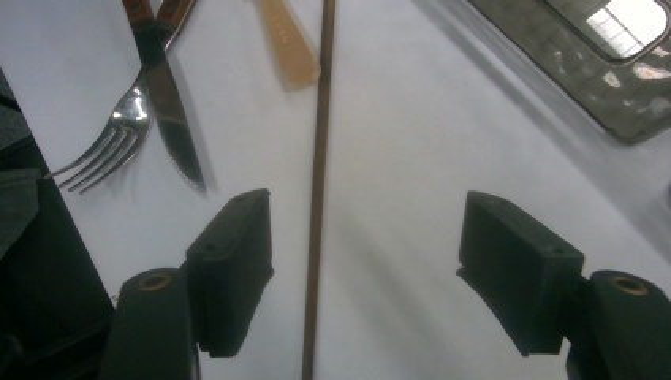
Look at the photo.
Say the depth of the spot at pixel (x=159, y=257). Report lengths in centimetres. It's 16.4 centimetres away.
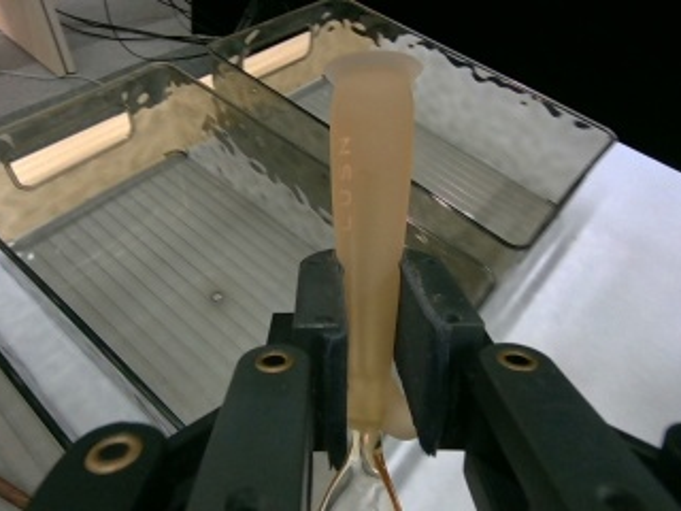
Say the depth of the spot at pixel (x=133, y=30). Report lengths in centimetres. It's 160.1 centimetres away.
